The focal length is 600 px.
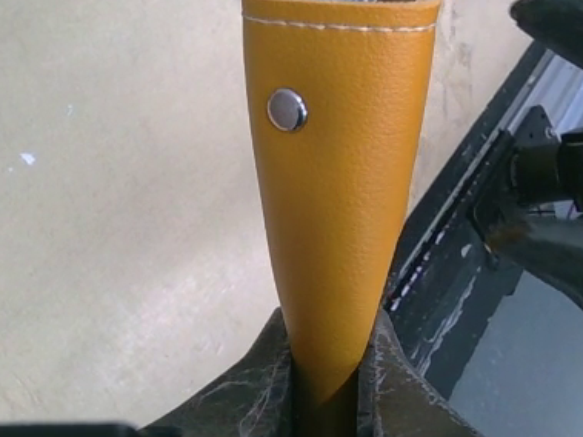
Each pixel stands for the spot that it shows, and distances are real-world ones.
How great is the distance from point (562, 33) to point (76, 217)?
29.4 centimetres

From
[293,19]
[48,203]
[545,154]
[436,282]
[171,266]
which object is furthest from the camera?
[545,154]

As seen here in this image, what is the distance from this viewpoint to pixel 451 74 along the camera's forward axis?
0.593m

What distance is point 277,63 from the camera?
90 mm

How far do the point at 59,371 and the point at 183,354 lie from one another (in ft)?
0.248

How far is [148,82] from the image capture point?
0.394 meters

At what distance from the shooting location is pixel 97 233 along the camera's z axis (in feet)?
1.209

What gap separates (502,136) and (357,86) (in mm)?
589

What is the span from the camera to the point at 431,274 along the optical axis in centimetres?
54.7

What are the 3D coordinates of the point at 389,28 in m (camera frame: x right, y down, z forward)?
(0.014, -0.027, 0.084)

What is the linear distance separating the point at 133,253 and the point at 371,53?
31.6 cm

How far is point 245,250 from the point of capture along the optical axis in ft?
1.408

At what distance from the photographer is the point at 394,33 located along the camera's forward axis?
8.5 cm

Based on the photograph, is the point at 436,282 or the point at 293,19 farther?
the point at 436,282

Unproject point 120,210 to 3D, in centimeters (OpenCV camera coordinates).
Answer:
(-10.2, -0.5, 37.8)

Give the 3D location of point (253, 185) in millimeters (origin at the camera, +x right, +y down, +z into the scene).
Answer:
(-26, -24, 437)

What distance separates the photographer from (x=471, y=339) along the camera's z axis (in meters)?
0.570

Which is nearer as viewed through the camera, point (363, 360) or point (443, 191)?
point (363, 360)

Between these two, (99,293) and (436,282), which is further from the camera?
(436,282)

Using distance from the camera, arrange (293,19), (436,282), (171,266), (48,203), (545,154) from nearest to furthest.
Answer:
(293,19) → (48,203) → (171,266) → (436,282) → (545,154)

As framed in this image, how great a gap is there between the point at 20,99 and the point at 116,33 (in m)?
0.072

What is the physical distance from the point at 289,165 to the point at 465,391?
52.2 cm

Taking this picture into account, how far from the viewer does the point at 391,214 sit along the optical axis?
102 mm
